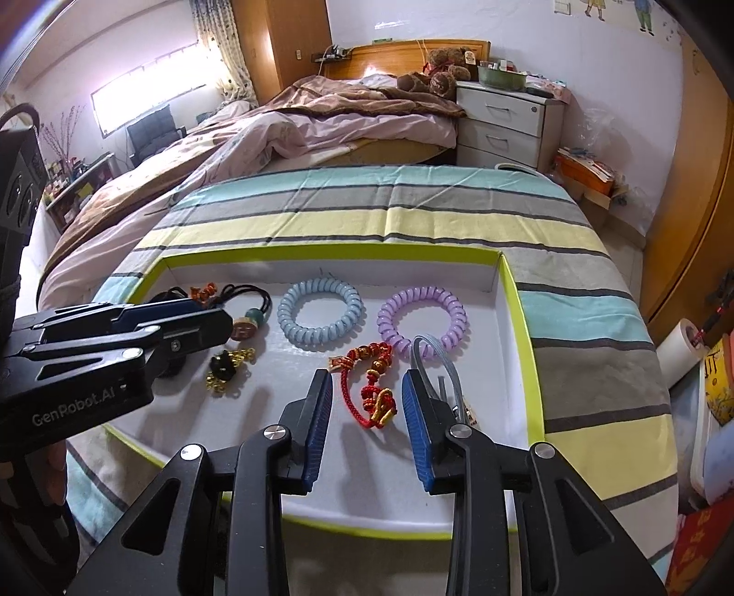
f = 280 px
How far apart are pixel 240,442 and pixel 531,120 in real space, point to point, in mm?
1223mm

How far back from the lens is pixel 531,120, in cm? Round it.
75cm

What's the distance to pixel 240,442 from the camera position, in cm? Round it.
13cm

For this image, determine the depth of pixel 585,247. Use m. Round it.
0.20m

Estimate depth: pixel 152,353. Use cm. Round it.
9cm

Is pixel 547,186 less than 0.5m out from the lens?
Yes

